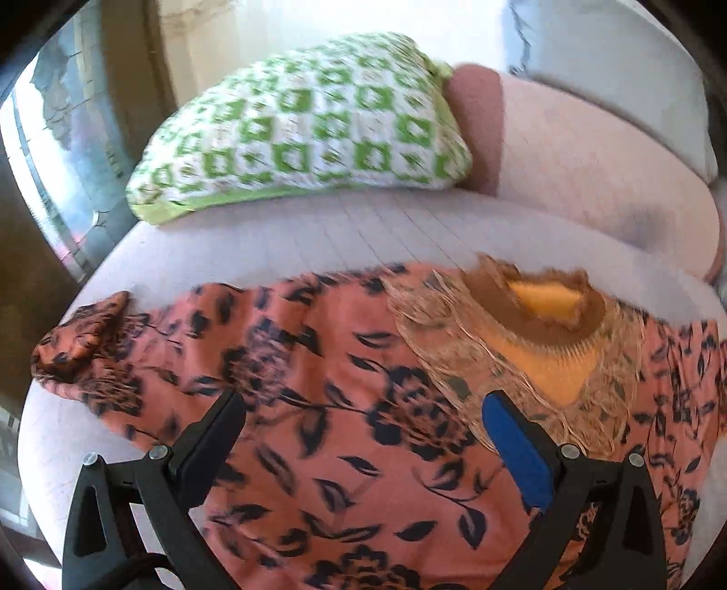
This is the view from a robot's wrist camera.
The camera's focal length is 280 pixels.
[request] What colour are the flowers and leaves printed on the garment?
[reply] Dark navy or black
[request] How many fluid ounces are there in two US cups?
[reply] There are 16 US fluid ounces in two US cups.
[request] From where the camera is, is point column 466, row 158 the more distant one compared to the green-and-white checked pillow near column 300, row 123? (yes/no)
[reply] Yes.
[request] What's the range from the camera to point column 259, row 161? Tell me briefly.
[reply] 28.2 cm or so.
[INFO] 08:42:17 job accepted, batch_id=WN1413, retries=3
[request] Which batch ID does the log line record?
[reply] The log line records batch ID WN1413.
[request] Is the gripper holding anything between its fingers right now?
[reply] No, it isn't holding anything
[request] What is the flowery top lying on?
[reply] A pale, light-coloured seat
